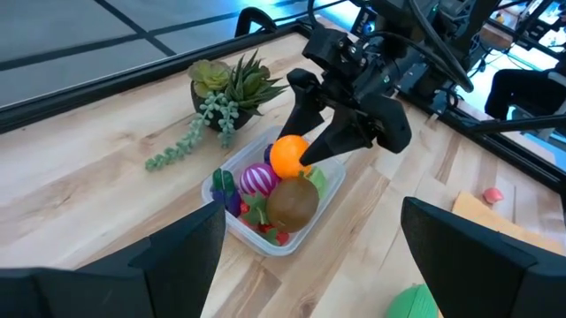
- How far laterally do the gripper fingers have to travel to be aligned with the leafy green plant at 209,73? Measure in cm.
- 11.8 centimetres left, approximately.
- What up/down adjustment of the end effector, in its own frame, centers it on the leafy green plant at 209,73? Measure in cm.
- It's 3.5 centimetres up.
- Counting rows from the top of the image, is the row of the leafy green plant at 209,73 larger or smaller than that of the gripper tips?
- The row number is smaller for the leafy green plant at 209,73.
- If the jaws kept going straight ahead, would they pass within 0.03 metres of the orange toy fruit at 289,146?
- No.
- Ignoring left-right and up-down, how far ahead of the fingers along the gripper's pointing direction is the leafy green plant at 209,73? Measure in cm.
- It's 32.0 centimetres.
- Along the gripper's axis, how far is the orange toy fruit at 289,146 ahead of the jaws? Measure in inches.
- About 8.7 inches, forward only.
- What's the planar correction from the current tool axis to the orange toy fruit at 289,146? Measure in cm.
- It's 0.7 centimetres left and 4.1 centimetres down.
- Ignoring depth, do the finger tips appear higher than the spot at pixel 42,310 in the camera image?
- Yes.
